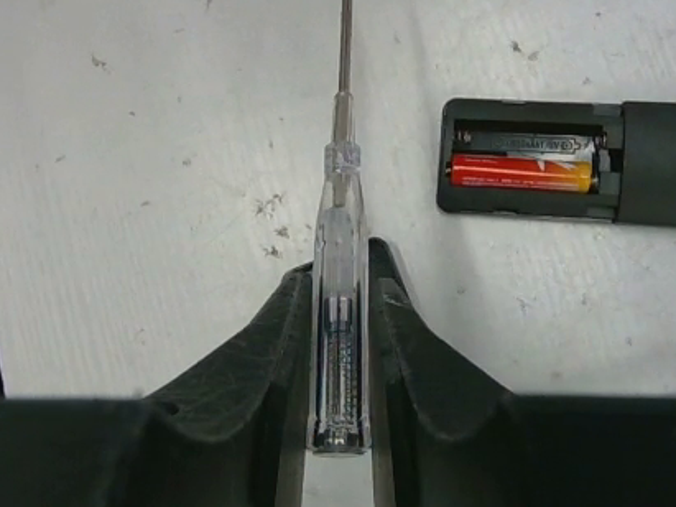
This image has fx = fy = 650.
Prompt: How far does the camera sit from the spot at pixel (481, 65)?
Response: 21.5 cm

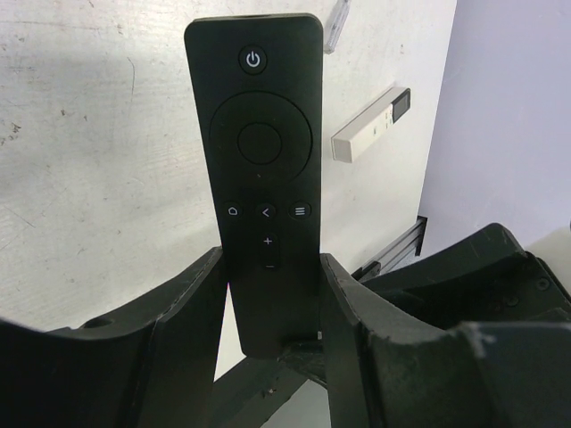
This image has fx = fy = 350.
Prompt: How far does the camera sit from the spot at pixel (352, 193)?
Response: 46.6 cm

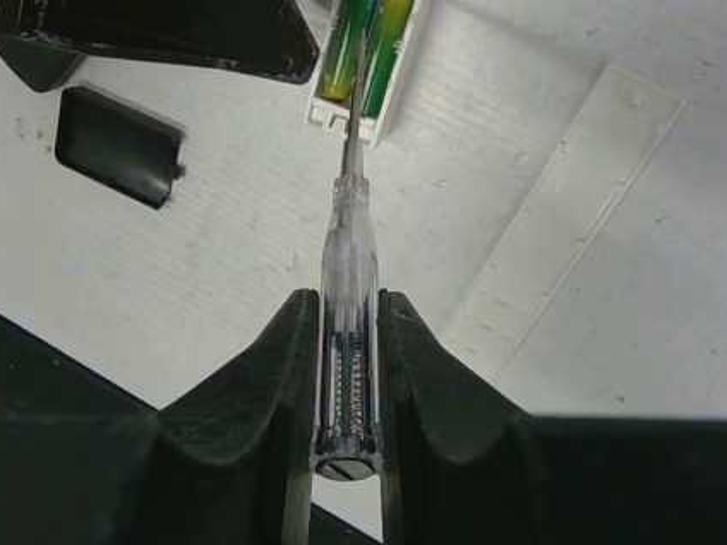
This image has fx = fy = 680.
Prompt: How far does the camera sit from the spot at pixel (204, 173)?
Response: 29.2 cm

